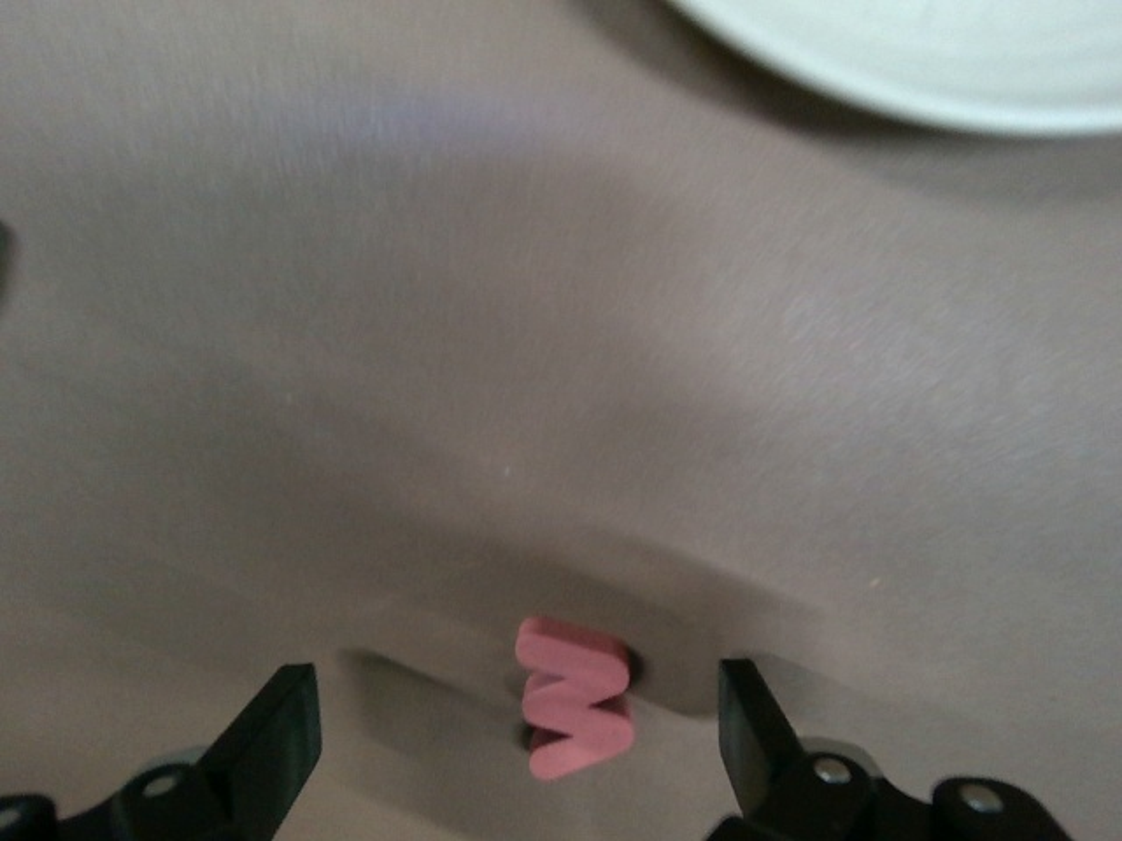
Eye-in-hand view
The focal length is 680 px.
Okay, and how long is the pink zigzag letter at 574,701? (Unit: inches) 1.2in, roughly.
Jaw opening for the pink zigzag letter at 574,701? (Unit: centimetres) Looks like 2.2cm.
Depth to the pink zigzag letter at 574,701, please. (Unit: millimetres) 146mm from the camera.
